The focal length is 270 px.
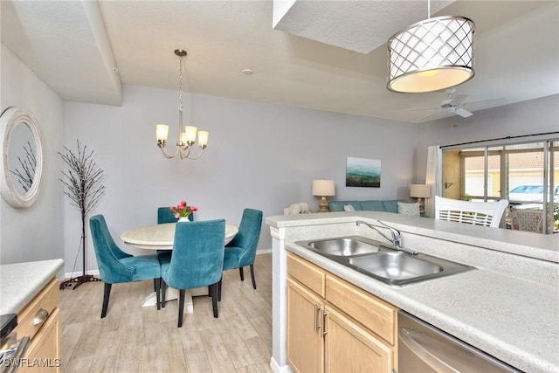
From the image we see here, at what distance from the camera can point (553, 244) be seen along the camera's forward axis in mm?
1151

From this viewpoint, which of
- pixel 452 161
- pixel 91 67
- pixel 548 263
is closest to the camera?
pixel 548 263

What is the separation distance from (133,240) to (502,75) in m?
4.81

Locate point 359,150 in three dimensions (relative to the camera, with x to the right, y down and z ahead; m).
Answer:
(1.69, -0.76, 5.81)

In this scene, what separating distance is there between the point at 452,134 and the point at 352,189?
2.50m

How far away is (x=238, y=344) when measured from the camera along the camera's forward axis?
7.06 feet

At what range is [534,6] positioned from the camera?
2.23 meters

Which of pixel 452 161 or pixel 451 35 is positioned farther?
pixel 452 161

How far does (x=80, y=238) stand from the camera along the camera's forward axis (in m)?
3.67

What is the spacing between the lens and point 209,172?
4355 millimetres

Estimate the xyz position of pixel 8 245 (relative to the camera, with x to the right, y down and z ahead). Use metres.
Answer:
(-2.24, 0.48, 2.26)

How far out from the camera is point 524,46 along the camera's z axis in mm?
2865

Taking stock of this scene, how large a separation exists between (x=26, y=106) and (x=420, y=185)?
6382 mm

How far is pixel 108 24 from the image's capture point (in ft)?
7.85

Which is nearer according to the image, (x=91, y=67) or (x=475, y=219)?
(x=475, y=219)

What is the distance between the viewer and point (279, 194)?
493cm

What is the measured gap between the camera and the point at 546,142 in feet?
15.0

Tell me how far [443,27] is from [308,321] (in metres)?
1.55

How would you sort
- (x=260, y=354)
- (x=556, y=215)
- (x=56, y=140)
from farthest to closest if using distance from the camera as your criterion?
(x=556, y=215)
(x=56, y=140)
(x=260, y=354)

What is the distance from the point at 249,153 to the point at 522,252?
3.95 m

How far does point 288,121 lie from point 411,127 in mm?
3355

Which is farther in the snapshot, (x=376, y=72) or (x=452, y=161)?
(x=452, y=161)

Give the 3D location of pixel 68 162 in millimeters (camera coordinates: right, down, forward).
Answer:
(-2767, -309, 3598)
